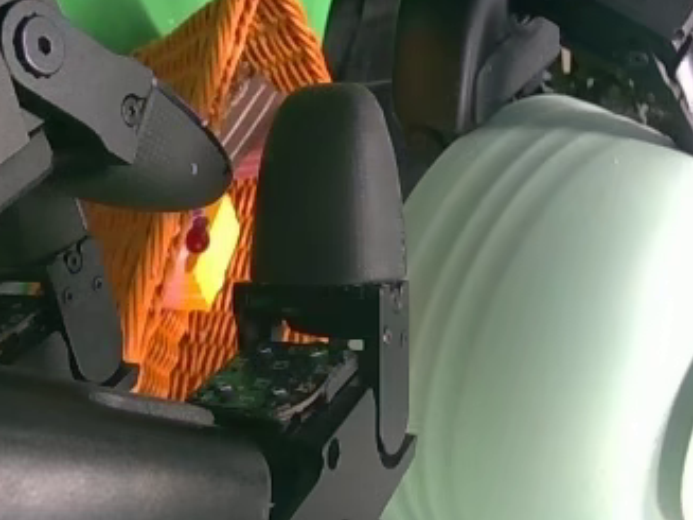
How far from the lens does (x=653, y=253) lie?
0.876 ft

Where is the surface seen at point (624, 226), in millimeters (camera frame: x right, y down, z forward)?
(88, -11, 269)

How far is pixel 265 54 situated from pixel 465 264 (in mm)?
258

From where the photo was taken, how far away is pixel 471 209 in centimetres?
28.4

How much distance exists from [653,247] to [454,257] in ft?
0.204

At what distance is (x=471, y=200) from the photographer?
285mm

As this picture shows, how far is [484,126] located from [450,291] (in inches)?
2.70

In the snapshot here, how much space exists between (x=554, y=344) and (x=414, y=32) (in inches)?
4.88

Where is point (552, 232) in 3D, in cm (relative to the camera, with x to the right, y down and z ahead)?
(6.6, -0.9, 27.0)

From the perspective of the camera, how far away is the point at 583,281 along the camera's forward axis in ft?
0.866

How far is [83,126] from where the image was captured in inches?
4.65

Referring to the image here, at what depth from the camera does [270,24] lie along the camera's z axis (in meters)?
0.471

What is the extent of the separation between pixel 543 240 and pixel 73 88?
187mm

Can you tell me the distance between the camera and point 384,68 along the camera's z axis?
3.739ft

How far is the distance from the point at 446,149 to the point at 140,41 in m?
0.216

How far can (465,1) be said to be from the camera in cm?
28.7

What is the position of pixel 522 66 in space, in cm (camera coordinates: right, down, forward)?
(6.5, -7.2, 31.1)

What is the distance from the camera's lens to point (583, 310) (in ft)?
0.860
